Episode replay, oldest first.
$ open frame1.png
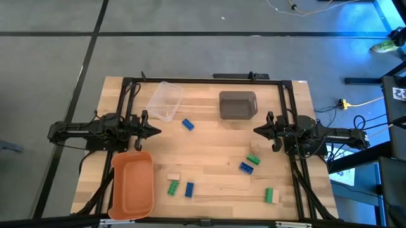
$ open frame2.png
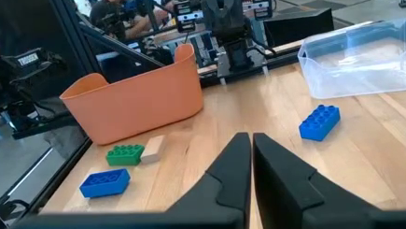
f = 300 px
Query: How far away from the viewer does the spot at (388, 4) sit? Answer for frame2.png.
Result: 3.837 m
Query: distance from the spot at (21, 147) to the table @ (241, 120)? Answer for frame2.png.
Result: 3.474 m
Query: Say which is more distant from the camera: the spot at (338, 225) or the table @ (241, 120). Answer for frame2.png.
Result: the table @ (241, 120)
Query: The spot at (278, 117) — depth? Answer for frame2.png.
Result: 0.497 m
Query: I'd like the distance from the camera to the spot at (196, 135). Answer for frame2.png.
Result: 0.533 m
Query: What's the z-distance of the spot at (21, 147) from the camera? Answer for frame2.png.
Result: 3.364 m
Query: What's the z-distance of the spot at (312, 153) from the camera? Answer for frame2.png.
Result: 0.383 m
